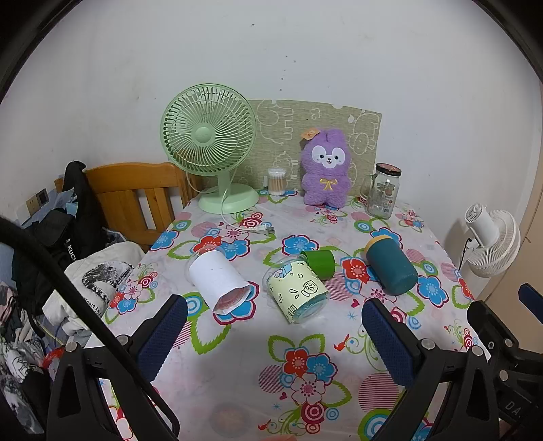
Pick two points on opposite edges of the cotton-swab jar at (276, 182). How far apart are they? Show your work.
Real size ≈ 8.6 cm
Endpoints: (276, 168), (276, 196)
Size in pixels = 196 - 168 = 28 px
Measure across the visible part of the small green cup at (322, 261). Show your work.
Real size ≈ 5.3 cm
Endpoints: (314, 250), (333, 276)
Size in pixels = √((333 - 314)² + (276 - 250)²) = 32 px
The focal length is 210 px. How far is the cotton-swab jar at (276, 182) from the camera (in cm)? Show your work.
Distance = focal length · real size / size in pixels = 210 · 8.6 / 28 = 64.5 cm
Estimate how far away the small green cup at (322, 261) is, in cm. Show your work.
Distance = focal length · real size / size in pixels = 210 · 5.3 / 32 = 34.8 cm
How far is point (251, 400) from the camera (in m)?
0.186
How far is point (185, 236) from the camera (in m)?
0.447
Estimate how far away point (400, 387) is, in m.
0.179
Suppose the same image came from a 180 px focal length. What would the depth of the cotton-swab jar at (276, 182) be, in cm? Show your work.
Distance = focal length · real size / size in pixels = 180 · 8.6 / 28 = 55.3 cm
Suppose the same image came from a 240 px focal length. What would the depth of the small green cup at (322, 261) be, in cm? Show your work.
Distance = focal length · real size / size in pixels = 240 · 5.3 / 32 = 39.8 cm
